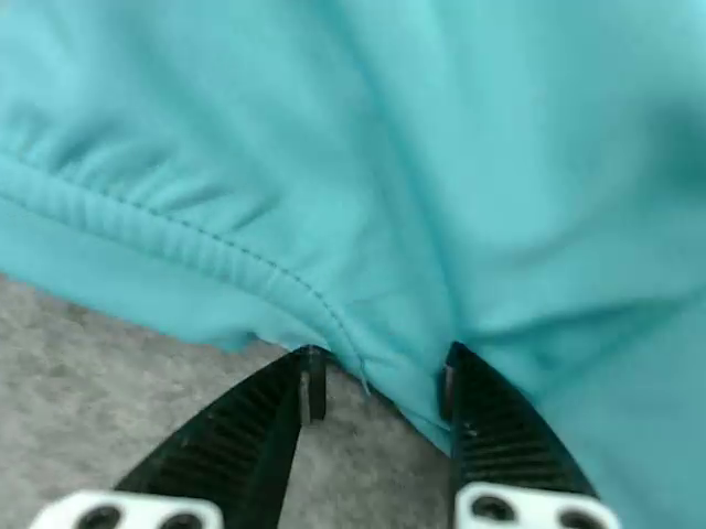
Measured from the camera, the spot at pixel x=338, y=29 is 10.9 cm away.
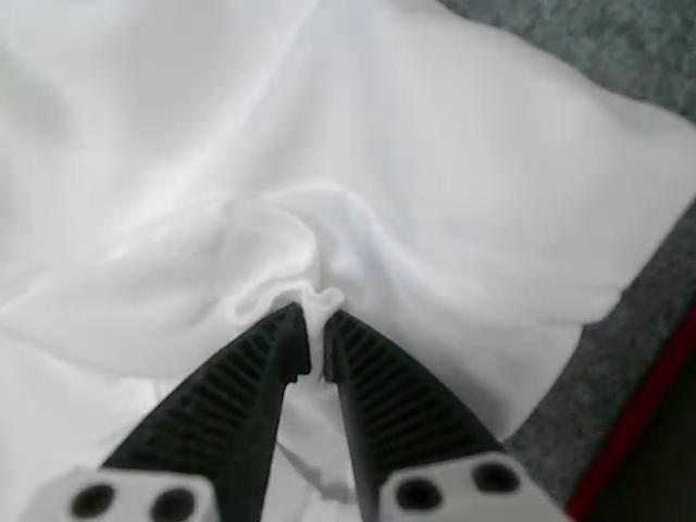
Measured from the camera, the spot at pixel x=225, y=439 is 8.6 cm away.
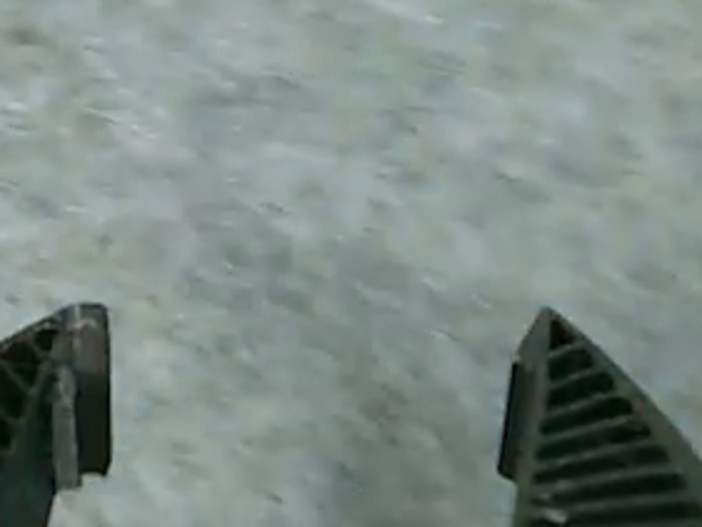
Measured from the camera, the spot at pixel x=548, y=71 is 16.3 cm away.
